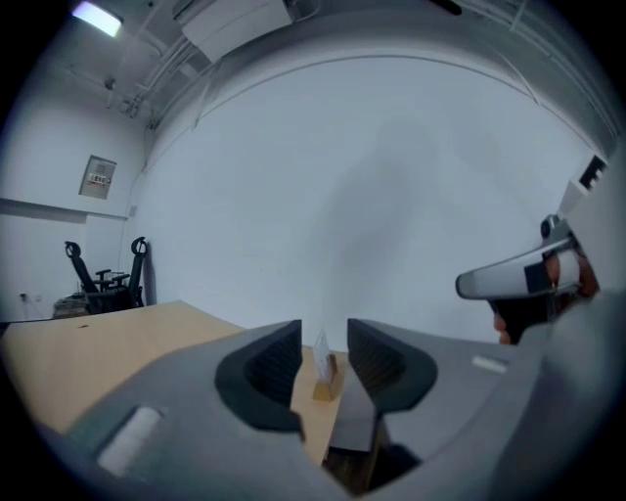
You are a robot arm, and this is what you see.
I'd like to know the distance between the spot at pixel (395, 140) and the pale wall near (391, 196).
218mm

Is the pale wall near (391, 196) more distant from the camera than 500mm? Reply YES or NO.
NO

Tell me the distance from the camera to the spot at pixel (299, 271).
480mm

